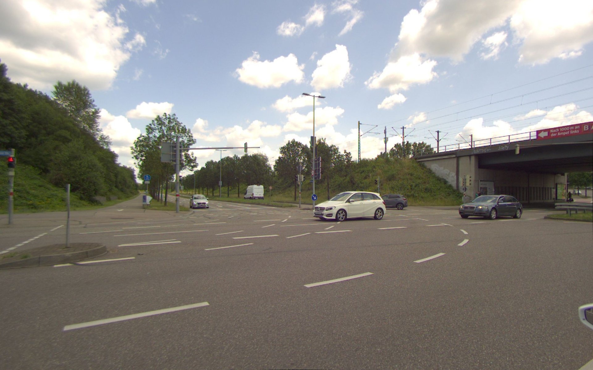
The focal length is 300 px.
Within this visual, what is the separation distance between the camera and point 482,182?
40.0 meters

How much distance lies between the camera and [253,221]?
48.1 ft

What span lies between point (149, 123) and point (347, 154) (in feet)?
100

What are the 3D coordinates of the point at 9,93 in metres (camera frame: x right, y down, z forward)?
(-30.05, -9.33, 31.56)

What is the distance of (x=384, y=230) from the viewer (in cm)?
1114

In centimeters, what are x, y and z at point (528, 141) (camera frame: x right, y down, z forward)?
(2469, -473, 3265)

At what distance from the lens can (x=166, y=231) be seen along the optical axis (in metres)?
10.8

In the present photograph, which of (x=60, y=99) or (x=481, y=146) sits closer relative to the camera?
(x=481, y=146)

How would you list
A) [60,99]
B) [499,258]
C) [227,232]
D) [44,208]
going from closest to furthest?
[499,258], [227,232], [44,208], [60,99]

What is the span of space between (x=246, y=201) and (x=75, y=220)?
27451 mm

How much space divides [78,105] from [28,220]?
3532cm

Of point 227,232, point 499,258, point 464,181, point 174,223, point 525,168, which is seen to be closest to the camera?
point 499,258

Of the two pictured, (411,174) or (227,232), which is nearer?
(227,232)

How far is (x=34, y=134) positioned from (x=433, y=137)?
234 ft

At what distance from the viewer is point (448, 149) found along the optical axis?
42.0m

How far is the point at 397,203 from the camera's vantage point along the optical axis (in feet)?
99.3

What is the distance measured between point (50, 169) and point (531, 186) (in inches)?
2580

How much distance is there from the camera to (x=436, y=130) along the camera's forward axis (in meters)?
68.6

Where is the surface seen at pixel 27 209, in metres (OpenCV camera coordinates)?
(-18.95, 1.50, 21.20)

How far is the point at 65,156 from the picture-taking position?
32.2 metres

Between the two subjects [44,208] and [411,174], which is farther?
[411,174]

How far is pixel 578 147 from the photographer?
3045cm

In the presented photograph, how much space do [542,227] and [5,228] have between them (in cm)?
2178
